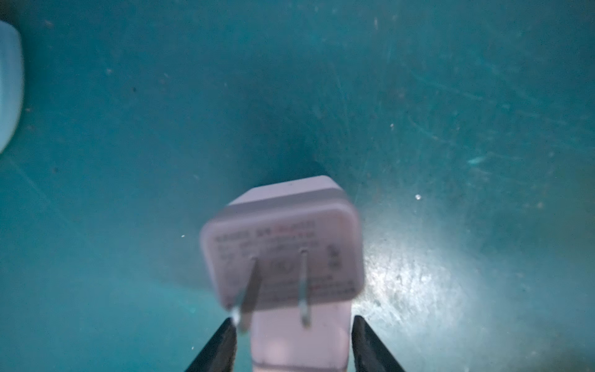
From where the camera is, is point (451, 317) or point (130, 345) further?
point (130, 345)

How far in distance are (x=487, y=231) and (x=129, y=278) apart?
17.3cm

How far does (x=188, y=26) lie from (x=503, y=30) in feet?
0.356

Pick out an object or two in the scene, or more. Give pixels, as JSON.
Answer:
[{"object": "pink plug", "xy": [299, 341]}]

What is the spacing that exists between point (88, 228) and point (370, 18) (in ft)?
0.495

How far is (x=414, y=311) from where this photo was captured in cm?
10.2

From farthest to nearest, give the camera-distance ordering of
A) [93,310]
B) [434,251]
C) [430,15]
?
[93,310], [434,251], [430,15]

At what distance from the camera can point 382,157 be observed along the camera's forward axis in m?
0.083

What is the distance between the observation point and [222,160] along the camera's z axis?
0.089m

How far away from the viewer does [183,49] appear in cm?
7.8

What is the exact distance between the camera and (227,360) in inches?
3.10

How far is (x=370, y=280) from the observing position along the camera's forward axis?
99mm

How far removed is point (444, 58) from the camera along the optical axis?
2.86 inches

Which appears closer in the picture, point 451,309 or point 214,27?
point 214,27

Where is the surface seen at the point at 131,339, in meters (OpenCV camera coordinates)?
(-0.097, 0.078, 0.123)

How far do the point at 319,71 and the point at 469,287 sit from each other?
0.365ft

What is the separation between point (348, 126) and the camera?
8.1 centimetres

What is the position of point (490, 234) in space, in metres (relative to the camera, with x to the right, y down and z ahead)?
(0.084, 0.015, 0.088)
